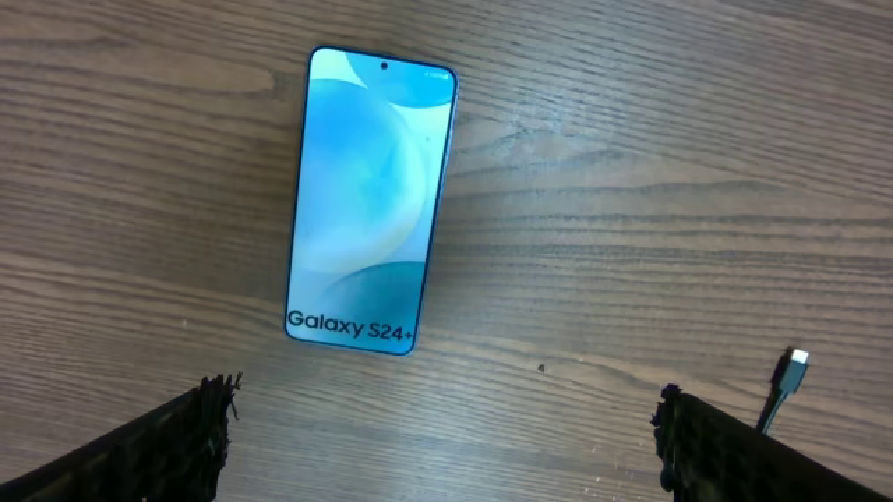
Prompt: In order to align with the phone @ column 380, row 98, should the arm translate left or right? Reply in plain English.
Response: Aligning the TCP with the phone requires a shift to the left.

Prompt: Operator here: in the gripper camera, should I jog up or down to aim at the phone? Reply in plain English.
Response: To line up on the phone, the camera view shows the gripper should go up.

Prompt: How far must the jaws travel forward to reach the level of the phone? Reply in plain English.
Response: The forward offset of the phone from the gripper's fingertips along the gripper's pointing direction is 16.5 cm.

